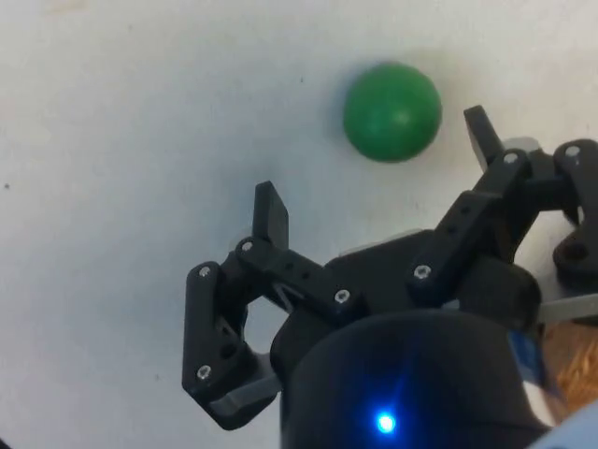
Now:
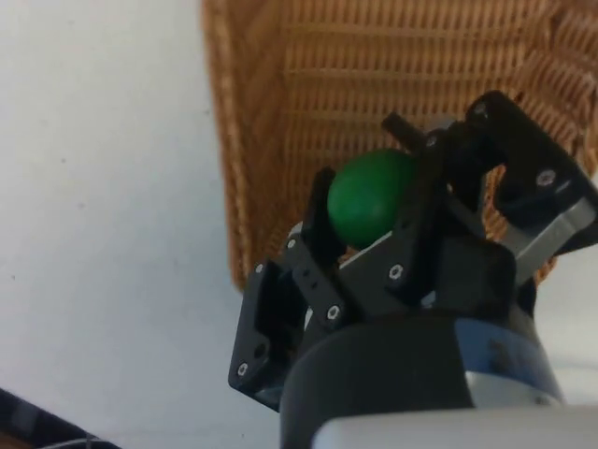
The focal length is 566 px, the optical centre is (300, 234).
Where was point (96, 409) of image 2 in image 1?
out of view
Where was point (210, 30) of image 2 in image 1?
out of view
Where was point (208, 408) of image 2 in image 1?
out of view
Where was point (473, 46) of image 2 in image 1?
out of view
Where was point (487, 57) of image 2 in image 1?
out of view
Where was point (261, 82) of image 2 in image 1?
out of view
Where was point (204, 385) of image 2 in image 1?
out of view
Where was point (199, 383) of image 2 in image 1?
out of view
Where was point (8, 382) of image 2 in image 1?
out of view
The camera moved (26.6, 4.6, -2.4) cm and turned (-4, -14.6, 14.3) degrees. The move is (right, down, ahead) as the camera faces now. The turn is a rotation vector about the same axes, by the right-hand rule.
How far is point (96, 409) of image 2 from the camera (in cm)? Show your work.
Match in image 1: out of view, so can't triangulate
Depth ~ 63.8 cm
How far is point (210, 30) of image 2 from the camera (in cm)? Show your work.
Match in image 1: out of view, so can't triangulate
Depth ~ 23.8 cm
